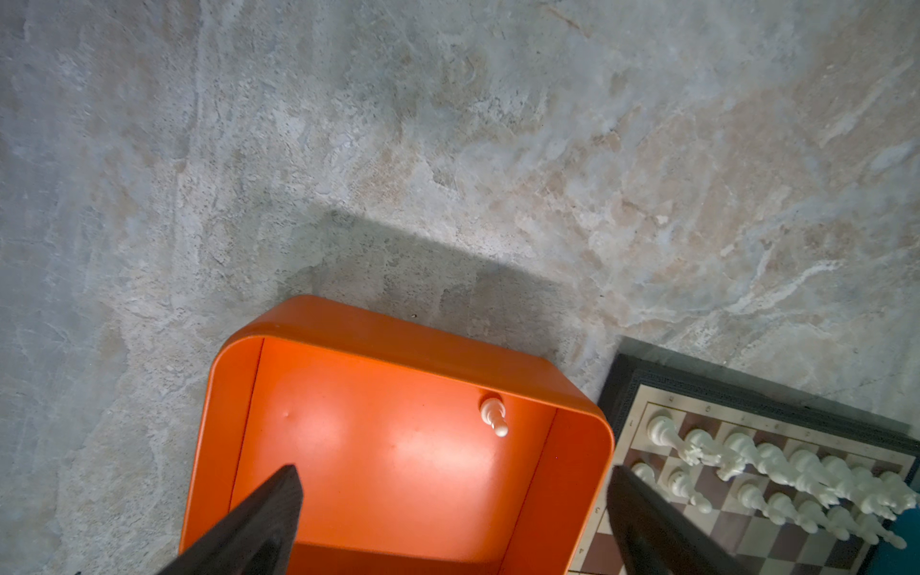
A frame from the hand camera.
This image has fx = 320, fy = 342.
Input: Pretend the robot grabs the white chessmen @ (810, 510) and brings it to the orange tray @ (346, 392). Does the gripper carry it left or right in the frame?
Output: left
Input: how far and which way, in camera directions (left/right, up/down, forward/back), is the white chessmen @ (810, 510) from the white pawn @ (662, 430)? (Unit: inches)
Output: right by 5.5, down by 2.8, forward by 1.6
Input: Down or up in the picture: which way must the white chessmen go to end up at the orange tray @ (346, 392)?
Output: up
